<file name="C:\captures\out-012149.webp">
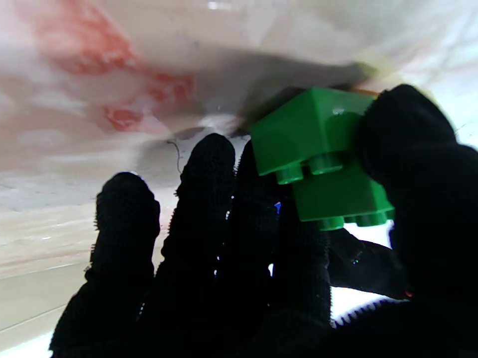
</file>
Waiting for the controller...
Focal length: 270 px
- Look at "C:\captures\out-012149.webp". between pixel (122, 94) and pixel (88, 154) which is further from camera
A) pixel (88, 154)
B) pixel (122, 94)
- A
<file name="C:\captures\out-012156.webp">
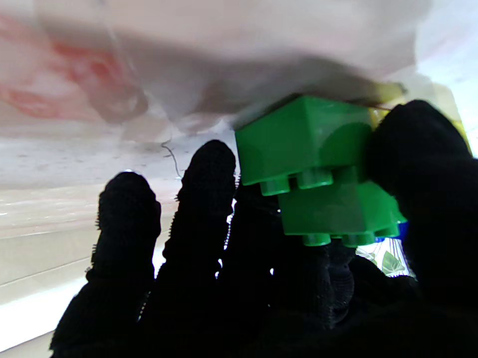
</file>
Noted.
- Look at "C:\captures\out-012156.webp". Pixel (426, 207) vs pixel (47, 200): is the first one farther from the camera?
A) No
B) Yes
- A
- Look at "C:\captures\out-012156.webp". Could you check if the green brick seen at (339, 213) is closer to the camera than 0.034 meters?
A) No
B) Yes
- A
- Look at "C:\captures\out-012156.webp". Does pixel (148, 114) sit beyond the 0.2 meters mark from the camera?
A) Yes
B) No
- B
